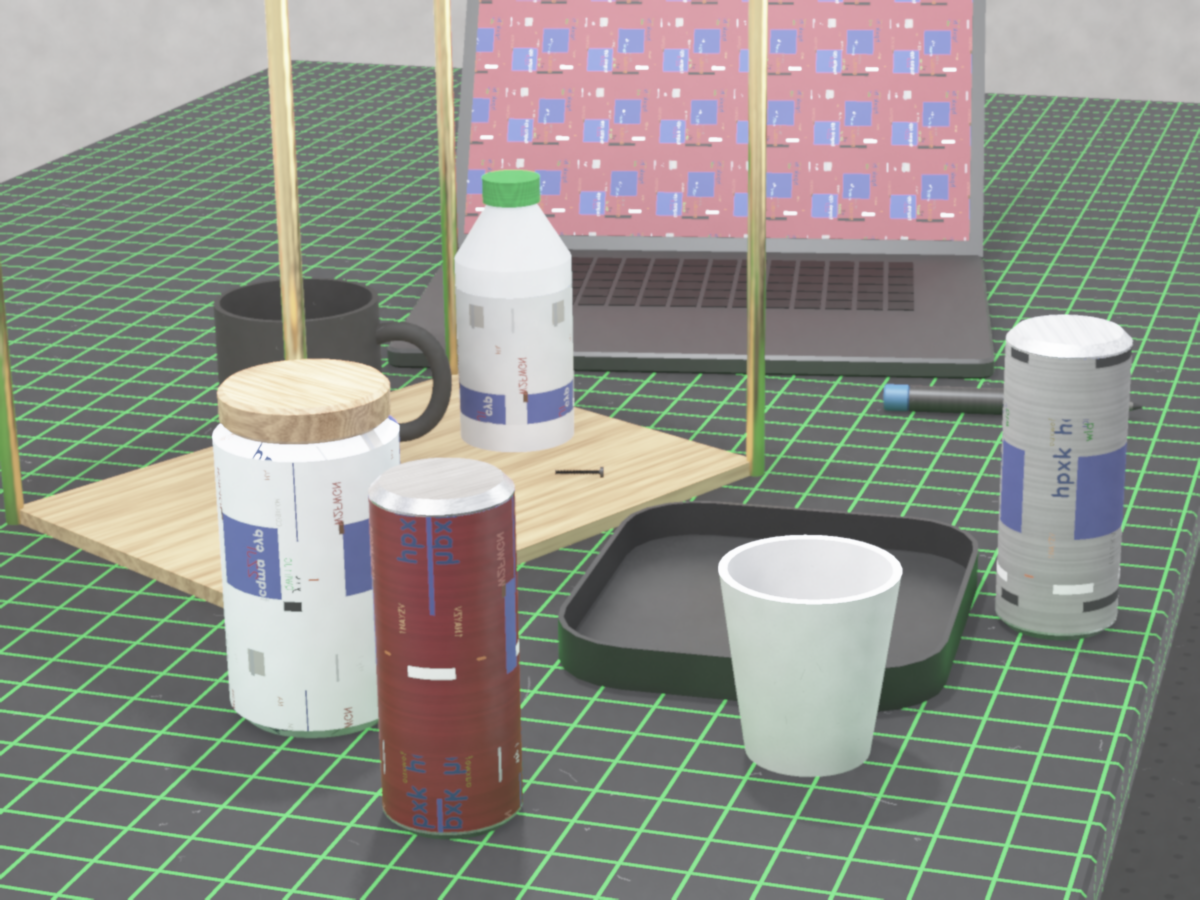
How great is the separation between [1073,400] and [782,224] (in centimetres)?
64.5

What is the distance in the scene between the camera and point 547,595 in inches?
46.16

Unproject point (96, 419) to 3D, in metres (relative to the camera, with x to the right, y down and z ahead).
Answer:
(-0.279, -0.017, 1.424)

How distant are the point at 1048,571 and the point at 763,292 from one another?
25.4 cm

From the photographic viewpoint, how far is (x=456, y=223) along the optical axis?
144.1cm

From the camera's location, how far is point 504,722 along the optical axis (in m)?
0.941

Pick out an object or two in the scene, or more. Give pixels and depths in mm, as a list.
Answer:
- jar [301,541]: 999 mm
- laptop [677,179]: 1718 mm

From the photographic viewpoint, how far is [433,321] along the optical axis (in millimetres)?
1555

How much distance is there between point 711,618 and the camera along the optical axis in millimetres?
1136

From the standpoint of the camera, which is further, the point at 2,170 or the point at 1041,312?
the point at 2,170

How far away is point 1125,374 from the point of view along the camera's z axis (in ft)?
3.555

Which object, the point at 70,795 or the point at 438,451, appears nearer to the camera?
the point at 70,795

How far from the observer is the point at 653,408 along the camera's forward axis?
4.686ft

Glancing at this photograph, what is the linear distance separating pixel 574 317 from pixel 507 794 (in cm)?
64.3

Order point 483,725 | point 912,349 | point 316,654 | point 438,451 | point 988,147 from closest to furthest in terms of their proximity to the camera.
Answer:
1. point 483,725
2. point 316,654
3. point 438,451
4. point 912,349
5. point 988,147

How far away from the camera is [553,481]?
51.00 inches

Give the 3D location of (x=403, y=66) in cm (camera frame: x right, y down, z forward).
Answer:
(-18.4, -36.0, 240.8)

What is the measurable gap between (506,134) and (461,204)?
58 mm
